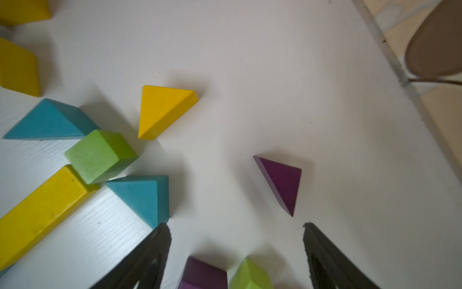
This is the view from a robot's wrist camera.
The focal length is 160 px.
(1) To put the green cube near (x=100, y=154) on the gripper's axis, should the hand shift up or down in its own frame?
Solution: Up.
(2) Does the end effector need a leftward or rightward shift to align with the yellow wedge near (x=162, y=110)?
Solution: Left.
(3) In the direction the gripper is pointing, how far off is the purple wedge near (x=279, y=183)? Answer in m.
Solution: ~0.051 m.
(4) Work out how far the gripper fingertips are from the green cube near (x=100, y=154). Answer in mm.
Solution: ~121 mm.
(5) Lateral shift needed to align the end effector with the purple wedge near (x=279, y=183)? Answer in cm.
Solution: 4.0 cm right.
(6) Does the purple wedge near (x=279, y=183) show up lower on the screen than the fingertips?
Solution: No.
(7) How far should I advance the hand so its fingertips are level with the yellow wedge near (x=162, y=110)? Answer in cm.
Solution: ~7.2 cm.
